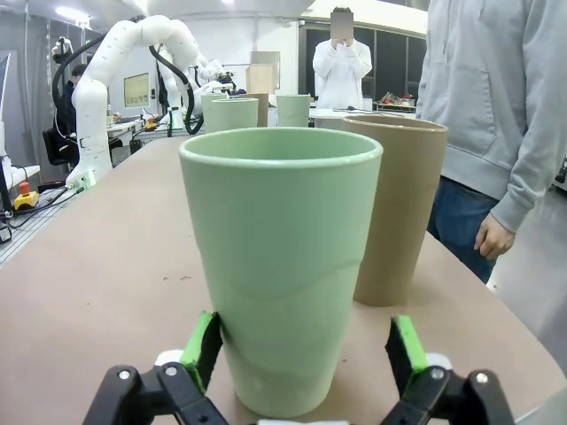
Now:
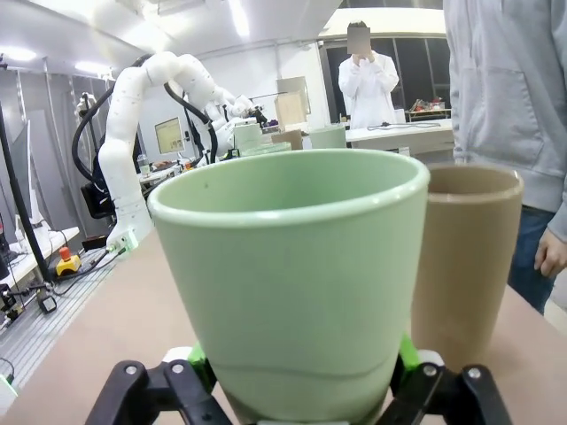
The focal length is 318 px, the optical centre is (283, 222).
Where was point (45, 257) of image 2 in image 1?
[7, 188]
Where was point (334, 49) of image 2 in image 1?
[314, 30]
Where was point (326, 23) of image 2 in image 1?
[311, 4]
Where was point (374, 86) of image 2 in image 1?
[346, 70]
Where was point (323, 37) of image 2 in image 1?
[305, 17]
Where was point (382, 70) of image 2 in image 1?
[356, 56]
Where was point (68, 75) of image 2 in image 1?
[47, 19]
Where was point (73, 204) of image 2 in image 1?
[32, 150]
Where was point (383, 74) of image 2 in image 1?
[356, 60]
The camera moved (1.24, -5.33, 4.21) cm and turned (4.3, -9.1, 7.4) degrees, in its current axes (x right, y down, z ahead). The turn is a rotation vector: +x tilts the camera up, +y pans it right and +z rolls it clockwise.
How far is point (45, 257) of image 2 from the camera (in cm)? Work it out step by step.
In image 1: (7, 188)
Lens distortion: too large to triangulate
Estimated depth ≈ 91.6 cm
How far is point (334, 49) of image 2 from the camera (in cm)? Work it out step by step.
In image 1: (314, 30)
Lens distortion: too large to triangulate
Estimated depth ≈ 533.7 cm
